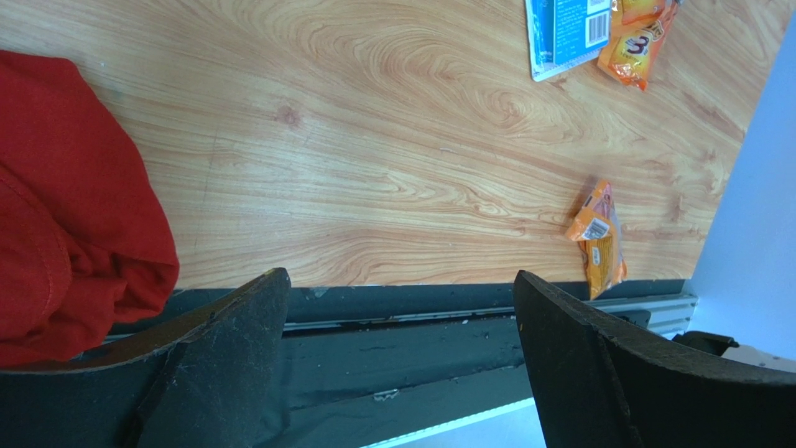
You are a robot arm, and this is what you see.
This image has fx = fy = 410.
Q: Which half of the picture would contain the part of the red cloth near (65, 205), right or left, after a flip that keeps the left and right edges where they are?
A: left
Q: Pushed sideways the short way to the frame's border, which border does the red cloth near (65, 205) hit, left or right?
A: left
